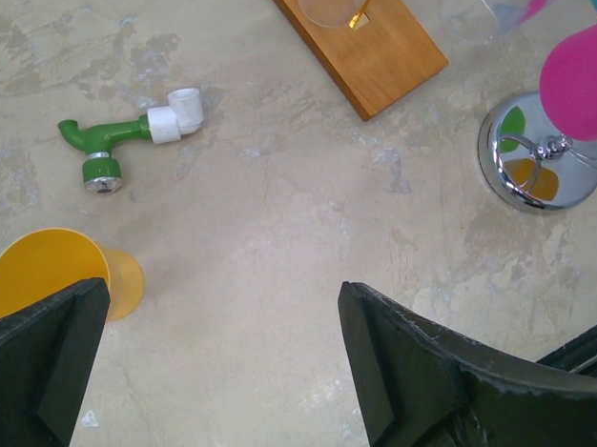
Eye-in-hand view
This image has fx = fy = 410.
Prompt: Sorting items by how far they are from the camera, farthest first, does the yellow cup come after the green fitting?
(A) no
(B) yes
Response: (B)

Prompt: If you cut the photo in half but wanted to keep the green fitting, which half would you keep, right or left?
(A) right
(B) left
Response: (B)

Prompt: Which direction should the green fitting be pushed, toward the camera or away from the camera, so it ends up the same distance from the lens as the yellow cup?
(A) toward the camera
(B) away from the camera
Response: (A)

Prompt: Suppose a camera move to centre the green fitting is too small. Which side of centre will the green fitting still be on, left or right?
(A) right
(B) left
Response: (B)

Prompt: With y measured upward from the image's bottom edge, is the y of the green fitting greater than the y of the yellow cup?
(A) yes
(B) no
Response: (A)

